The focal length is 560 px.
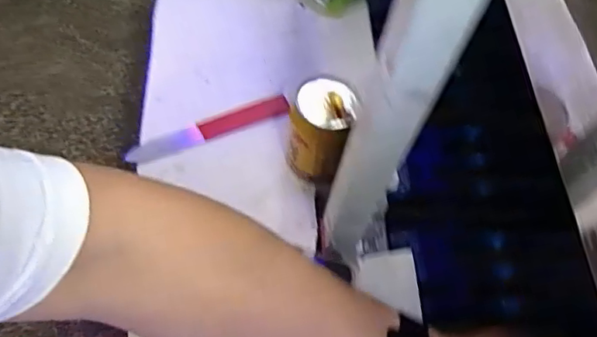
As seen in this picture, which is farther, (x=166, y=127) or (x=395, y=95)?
(x=166, y=127)

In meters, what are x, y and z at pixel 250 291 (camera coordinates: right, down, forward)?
(-0.029, 0.074, 0.338)

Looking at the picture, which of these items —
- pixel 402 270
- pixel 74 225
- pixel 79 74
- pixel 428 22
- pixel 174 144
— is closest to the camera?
pixel 428 22

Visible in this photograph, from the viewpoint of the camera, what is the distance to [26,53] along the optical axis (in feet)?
4.95

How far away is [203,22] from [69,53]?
101.2 centimetres

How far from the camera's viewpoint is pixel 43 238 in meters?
0.29

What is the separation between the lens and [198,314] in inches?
13.57

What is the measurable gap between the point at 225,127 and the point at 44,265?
298mm

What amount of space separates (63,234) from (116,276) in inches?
1.68

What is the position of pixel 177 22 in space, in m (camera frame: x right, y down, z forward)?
(-0.136, -0.163, 0.629)

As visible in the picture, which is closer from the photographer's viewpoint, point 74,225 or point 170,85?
point 74,225

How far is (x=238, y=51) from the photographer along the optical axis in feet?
2.07

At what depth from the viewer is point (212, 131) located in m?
0.57

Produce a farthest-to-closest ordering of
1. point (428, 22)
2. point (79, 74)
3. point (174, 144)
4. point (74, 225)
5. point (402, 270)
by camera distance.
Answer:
point (79, 74) → point (174, 144) → point (402, 270) → point (74, 225) → point (428, 22)

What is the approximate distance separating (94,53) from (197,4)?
96.0 centimetres

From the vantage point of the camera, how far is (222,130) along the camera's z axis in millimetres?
567

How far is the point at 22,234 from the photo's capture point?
0.28 m

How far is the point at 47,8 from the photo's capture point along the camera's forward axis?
5.069ft

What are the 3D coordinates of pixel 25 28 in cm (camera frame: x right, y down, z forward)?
(-74.2, -38.0, 153.3)

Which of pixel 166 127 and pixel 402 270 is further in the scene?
pixel 166 127

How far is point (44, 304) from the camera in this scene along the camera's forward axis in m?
0.32

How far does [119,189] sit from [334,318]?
0.15m

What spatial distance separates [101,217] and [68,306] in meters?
0.06
